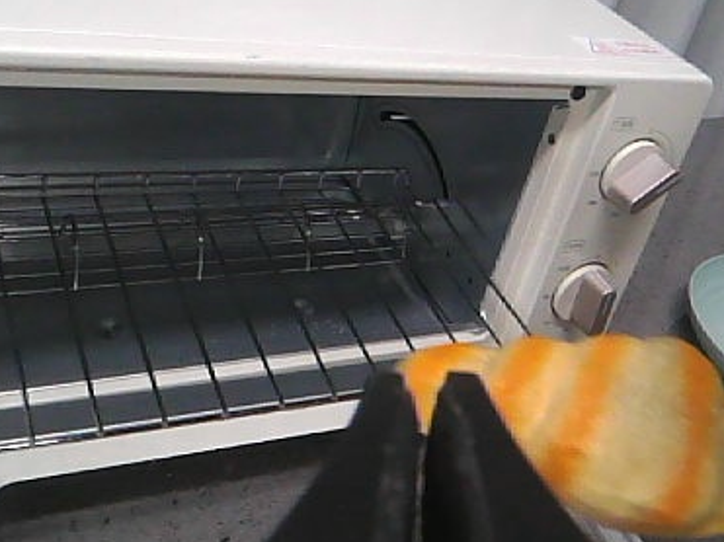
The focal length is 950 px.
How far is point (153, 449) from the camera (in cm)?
38.8
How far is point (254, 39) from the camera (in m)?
0.35
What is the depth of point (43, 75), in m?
0.31
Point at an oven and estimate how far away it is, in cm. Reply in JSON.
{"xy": [196, 154], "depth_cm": 59.7}
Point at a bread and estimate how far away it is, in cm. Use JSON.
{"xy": [625, 422], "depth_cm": 29.1}
